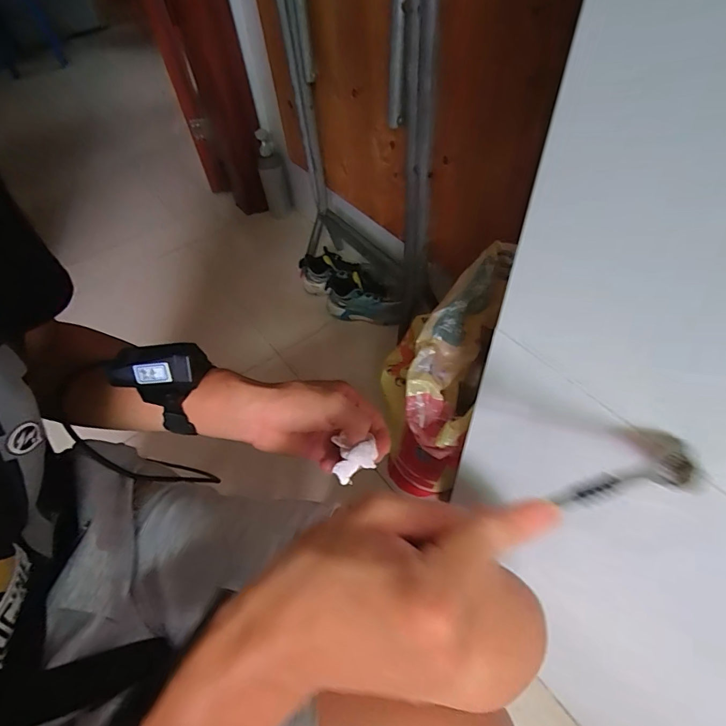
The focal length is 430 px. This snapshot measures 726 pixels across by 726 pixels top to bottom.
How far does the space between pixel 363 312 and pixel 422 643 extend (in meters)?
0.946

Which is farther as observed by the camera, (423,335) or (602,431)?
(423,335)

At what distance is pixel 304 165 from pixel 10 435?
1.012 metres

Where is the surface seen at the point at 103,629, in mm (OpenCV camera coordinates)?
(-198, 203, 326)

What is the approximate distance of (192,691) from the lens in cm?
18.7

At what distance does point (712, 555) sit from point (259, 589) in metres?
0.453

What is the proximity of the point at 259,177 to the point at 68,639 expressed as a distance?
49.06 inches

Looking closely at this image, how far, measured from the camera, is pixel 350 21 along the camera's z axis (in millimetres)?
667

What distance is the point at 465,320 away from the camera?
0.576 m

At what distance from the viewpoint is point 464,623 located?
0.564 feet

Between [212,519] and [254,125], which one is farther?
[254,125]

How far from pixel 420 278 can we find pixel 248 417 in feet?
2.057

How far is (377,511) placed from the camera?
20.5cm

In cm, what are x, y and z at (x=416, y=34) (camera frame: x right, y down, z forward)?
(7.0, -43.3, 56.4)

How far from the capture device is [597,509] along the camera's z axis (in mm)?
480

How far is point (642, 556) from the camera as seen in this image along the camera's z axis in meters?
0.448

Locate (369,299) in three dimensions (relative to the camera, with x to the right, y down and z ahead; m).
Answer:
(0.015, -0.158, 1.067)

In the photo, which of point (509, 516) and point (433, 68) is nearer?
point (509, 516)

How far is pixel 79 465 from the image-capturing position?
38.4 cm

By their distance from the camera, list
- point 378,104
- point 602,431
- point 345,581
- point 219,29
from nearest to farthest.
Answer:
point 345,581 < point 602,431 < point 378,104 < point 219,29

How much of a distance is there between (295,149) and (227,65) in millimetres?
278

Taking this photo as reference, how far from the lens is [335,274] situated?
1.126 m

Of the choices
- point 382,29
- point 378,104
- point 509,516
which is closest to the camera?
point 509,516
